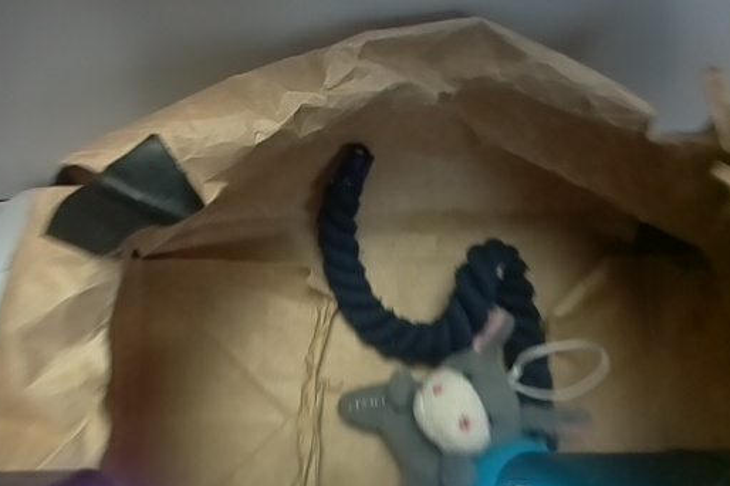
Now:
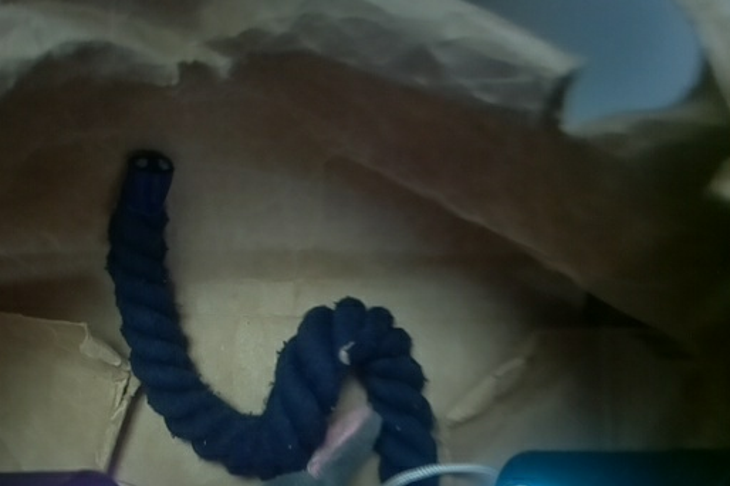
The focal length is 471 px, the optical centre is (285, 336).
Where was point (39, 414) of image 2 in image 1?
[258, 333]
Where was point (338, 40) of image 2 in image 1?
[540, 90]
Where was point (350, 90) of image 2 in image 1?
[517, 109]
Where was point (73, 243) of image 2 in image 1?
[278, 211]
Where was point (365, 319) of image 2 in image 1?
[503, 252]
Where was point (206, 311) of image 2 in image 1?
[375, 256]
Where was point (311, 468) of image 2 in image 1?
[475, 348]
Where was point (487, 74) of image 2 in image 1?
[619, 111]
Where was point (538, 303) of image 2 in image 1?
[603, 241]
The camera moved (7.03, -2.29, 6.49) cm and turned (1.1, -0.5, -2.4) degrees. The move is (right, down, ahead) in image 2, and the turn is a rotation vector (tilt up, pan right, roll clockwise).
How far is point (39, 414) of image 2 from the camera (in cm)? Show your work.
In image 1: (258, 333)
Lens distortion: small
With the camera's turn undone = (258, 333) rotated by (-1.1, 0.5, 2.4) degrees = (262, 341)
Disparity in x = 262 - 39 = 223 px
Pixels from centre = 262 - 285 = -23 px
Depth = (focal length * move right - pixels from centre * move ahead) / disparity = (471 * 7.03 - (-23) * 6.49) / 223 = (3311.13 - (-149.27)) / 223 = 3460.4 / 223 = 15.5 cm
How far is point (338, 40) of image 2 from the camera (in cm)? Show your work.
In image 1: (540, 90)
Lens distortion: too large to triangulate
Depth by eye ~ 6.6 cm
